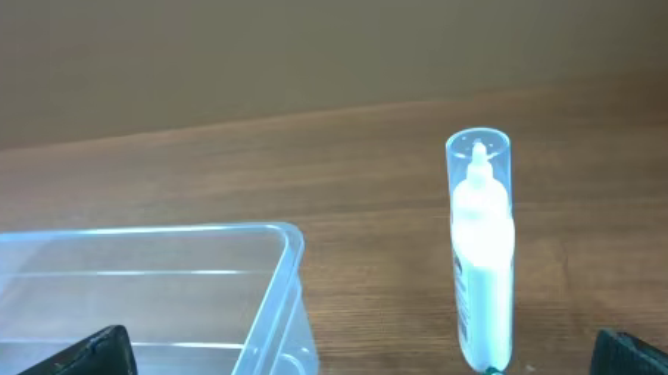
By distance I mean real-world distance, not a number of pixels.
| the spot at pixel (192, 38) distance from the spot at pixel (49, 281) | 36.3cm |
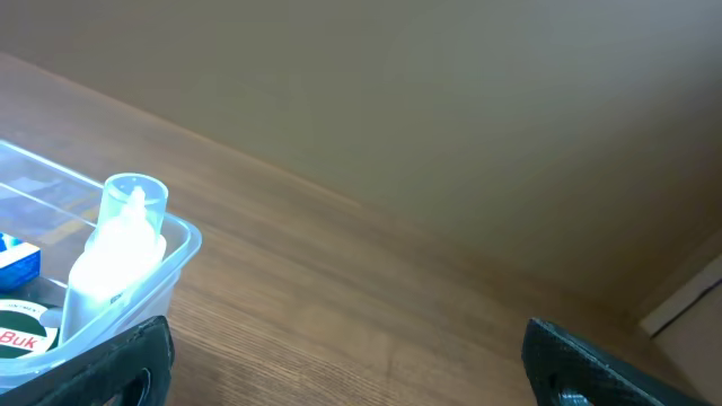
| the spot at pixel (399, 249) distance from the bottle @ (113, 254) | 40.1cm |
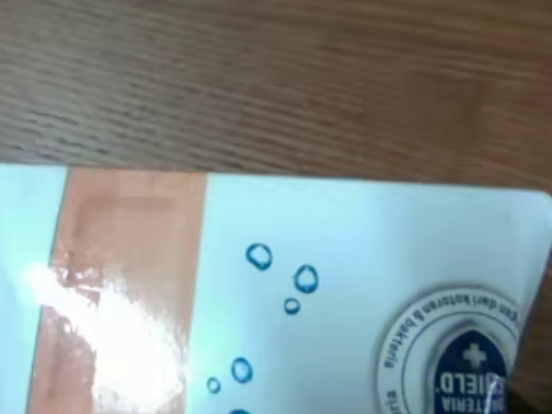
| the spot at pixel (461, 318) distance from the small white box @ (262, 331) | 2.4cm |
